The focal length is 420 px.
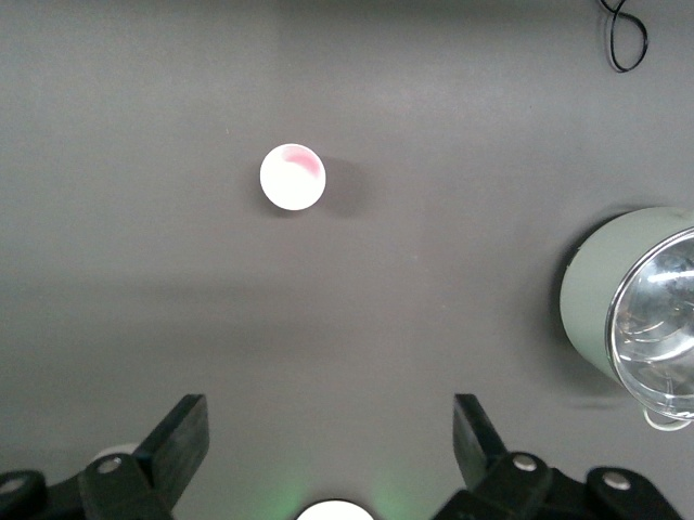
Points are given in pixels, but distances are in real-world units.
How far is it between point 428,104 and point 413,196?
122 mm

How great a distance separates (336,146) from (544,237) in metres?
0.321

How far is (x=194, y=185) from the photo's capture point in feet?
1.883

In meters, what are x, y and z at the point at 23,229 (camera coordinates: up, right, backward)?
(0.046, -0.459, -0.584)

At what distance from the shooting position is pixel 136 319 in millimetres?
617

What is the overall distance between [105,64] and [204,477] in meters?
0.630

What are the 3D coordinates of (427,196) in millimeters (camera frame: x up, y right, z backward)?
(90, 108, -581)

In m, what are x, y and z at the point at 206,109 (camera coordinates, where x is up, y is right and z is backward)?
(0.200, -0.189, -0.551)

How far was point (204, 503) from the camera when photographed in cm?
69.5

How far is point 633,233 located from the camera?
51.9 cm

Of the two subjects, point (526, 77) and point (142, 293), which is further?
point (142, 293)

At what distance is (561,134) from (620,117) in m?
0.082

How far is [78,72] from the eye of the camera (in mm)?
538

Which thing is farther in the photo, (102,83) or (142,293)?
(142,293)

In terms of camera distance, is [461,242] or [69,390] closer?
[461,242]

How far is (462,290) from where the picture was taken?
0.613 metres

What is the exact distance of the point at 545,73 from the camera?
0.545m

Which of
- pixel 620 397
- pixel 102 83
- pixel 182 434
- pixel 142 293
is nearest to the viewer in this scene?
pixel 182 434

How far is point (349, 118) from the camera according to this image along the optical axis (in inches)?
21.90

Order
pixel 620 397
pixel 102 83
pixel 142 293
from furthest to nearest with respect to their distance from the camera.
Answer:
pixel 620 397, pixel 142 293, pixel 102 83

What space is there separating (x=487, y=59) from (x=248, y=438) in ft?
2.148

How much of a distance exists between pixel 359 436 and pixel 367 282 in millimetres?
256

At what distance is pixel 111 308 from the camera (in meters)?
0.613
